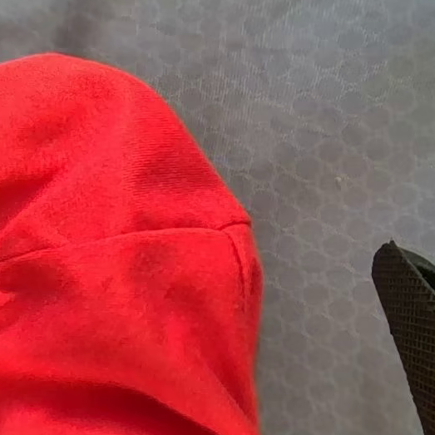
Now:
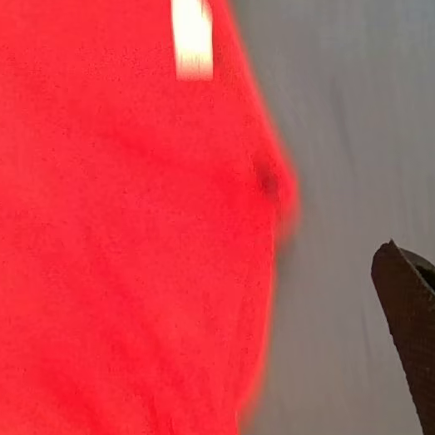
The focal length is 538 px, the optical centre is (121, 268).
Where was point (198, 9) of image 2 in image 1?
out of view
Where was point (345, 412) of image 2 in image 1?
out of view
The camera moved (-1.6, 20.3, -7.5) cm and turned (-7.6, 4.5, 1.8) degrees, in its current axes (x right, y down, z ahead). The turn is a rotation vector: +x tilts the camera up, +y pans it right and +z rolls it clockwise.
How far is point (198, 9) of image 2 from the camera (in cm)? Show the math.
Match in image 1: out of view, so can't triangulate
Estimated depth: about 22.0 cm
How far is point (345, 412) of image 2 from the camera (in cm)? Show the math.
Match in image 1: out of view, so can't triangulate
Estimated depth: about 25.5 cm
